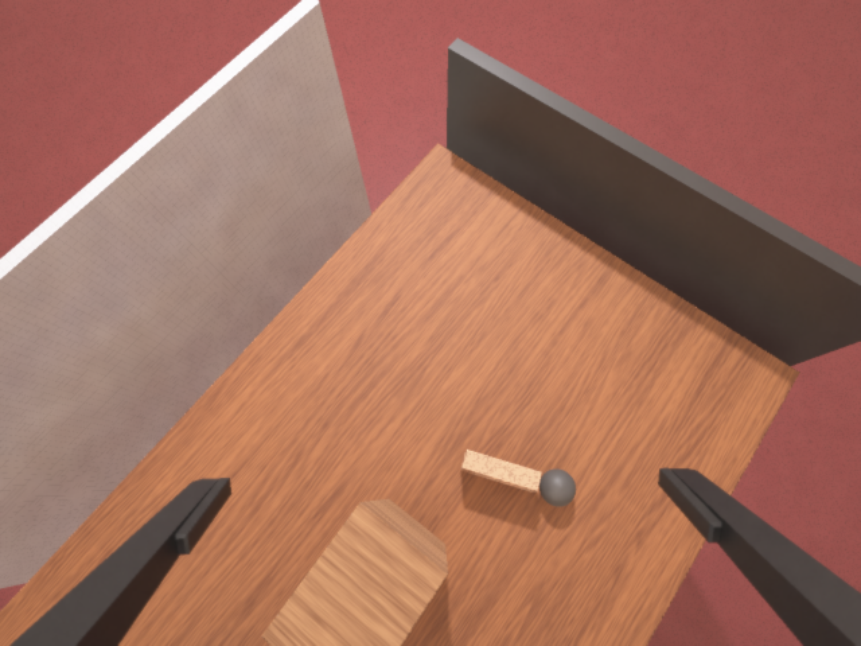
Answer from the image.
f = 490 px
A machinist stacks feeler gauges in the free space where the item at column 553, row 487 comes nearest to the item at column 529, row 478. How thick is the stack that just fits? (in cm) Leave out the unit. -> 0.5
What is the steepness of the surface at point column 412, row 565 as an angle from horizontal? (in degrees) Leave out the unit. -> 0
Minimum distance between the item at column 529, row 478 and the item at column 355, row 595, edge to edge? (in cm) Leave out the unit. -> 7.4
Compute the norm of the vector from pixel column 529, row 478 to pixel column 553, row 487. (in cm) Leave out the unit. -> 3.1
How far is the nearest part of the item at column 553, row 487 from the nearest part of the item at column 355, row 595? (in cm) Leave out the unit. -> 11.8
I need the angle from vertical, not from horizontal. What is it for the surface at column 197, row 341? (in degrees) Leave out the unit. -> 0
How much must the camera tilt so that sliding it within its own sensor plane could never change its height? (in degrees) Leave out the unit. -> 19
